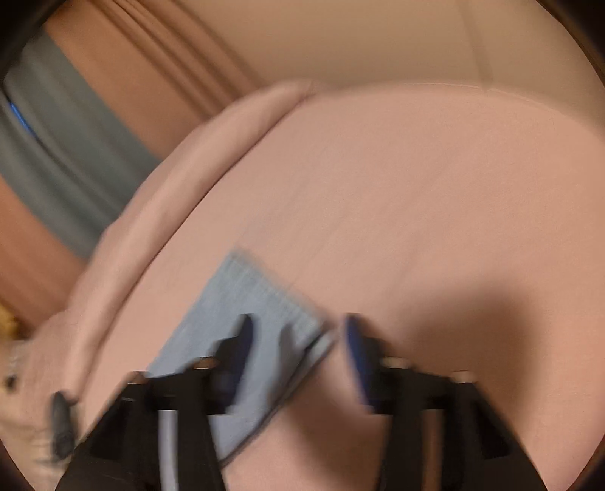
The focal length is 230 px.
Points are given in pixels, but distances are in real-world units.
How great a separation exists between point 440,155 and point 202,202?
489mm

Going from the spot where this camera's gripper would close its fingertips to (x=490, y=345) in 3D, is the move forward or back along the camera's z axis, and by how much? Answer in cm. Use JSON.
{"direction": "back", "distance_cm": 3.4}

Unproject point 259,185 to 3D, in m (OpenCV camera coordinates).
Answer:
(-0.072, -0.119, 0.370)

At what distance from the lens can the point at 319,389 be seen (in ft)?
0.445

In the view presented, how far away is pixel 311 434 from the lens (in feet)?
0.386

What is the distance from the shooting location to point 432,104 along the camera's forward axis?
0.266 metres

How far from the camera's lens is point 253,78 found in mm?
1070

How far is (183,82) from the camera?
88.9cm

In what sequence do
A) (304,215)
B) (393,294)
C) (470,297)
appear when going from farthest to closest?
(304,215), (393,294), (470,297)

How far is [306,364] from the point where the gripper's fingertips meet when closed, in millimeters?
45

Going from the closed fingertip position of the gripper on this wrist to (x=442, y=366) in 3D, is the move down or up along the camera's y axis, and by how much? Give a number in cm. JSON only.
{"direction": "down", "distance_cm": 2.5}

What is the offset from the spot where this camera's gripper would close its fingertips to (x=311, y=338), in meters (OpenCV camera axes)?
(0.005, 0.021, 0.032)

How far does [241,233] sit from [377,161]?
0.199m

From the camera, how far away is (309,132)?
0.411 metres

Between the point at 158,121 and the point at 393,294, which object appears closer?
the point at 393,294

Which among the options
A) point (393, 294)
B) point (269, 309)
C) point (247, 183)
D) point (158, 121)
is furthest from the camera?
point (158, 121)

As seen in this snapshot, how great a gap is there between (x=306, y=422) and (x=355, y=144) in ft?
1.075

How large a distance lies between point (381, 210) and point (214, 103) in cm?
131.7

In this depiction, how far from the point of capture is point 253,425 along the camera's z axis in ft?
0.455

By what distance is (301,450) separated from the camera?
11.2 centimetres

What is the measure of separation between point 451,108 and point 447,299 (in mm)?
296

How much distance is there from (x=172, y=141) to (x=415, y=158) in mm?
1287

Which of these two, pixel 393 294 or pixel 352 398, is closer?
pixel 352 398

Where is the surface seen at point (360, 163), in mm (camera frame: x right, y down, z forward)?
(70, -115, 263)

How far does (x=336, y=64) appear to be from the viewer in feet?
2.348

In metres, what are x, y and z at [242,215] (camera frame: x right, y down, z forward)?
(-0.092, -0.064, 0.340)
